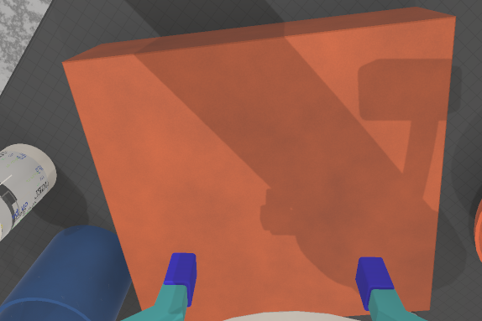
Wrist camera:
**Fingers closer to the box @ x=274, y=157 or the mug @ x=72, y=282? Reply in plain English.**
Out of the mug @ x=72, y=282 and the box @ x=274, y=157, the TCP is closer to the box.

**vertical offset, wrist-cam image, gripper line to the surface at x=332, y=309
Reply in plain English.**
In end-effector coordinates, the vertical delta from the gripper's pointing axis to the surface at x=332, y=309 is 5.8 inches down.

**Tell me the along-axis distance from the gripper's tips to the surface at x=353, y=18. Reply in plain English.**
For the fingertips to be even with the surface at x=353, y=18, the arm must advance 6.3 inches.

**What lateral offset do the fingertips have to make up to be aligned with the surface at x=353, y=18? Reply in plain English.**
To line the gripper up with the surface at x=353, y=18, it needs to move 2.2 inches to the right.

**Is the surface at x=332, y=309 sitting left or right of the fingertips? Reply in plain English.**
Relative to the end effector, the surface at x=332, y=309 falls on the right.

**Tell me how much farther the gripper must advance to line up with the surface at x=332, y=309. Reply in plain English.**
In the gripper's forward direction, the gap from the tips to the surface at x=332, y=309 measures 4.4 inches.

